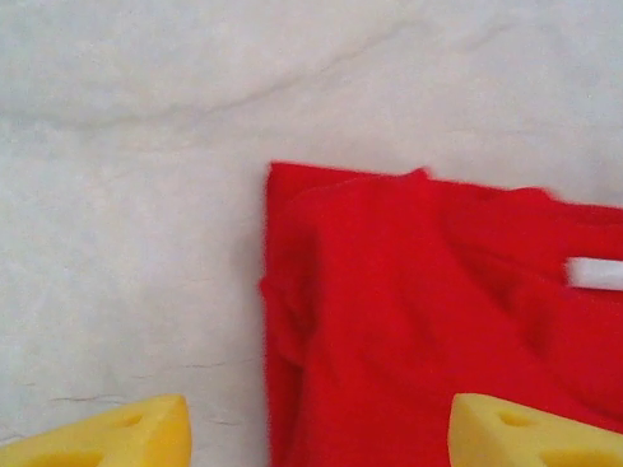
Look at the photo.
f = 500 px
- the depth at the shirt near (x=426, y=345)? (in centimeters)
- 17.2 cm
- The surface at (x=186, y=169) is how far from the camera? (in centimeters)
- 20.8 cm
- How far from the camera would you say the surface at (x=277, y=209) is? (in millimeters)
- 202 mm
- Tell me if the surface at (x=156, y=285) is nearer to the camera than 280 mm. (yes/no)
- yes
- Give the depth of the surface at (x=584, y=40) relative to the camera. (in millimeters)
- 293 mm
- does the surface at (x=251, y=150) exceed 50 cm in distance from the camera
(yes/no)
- no
